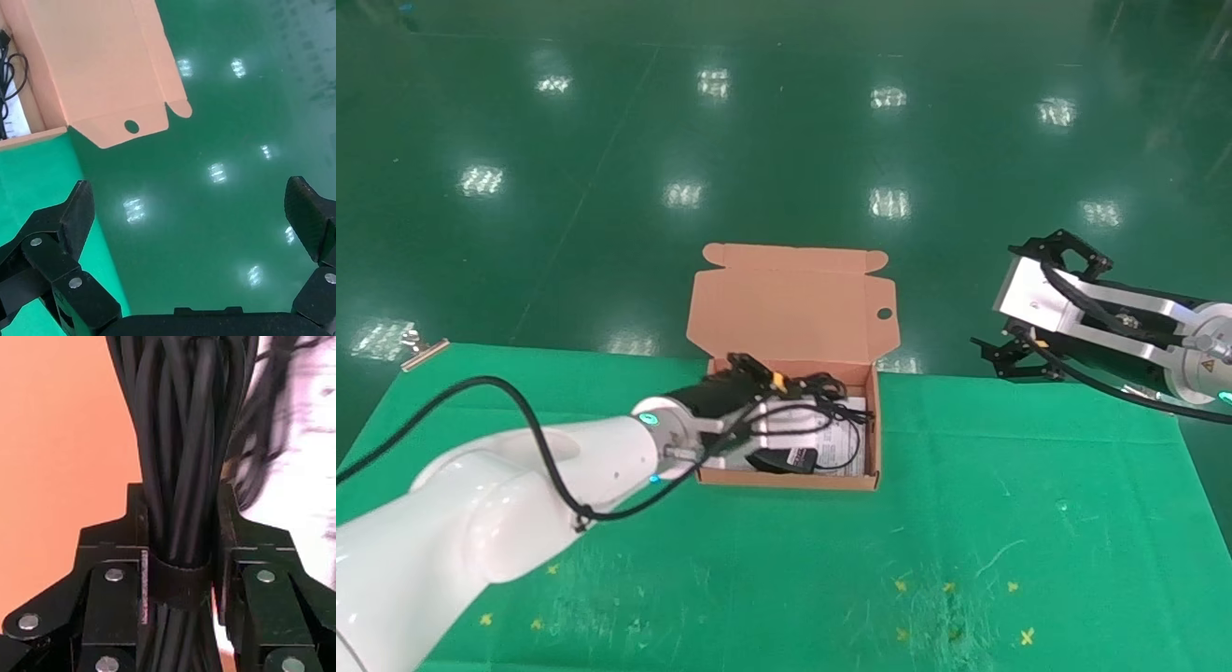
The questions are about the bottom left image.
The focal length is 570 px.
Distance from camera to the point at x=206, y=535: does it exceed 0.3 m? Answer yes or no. No.
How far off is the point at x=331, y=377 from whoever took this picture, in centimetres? The depth is 25.2 cm.
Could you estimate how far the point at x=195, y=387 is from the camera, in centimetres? 13.6 cm or so.
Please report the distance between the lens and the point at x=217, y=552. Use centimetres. That's 14.4 cm.
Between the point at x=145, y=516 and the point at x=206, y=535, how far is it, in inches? I get 0.6 in.
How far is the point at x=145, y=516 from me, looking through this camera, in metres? The camera is 0.151 m from the point at x=145, y=516.
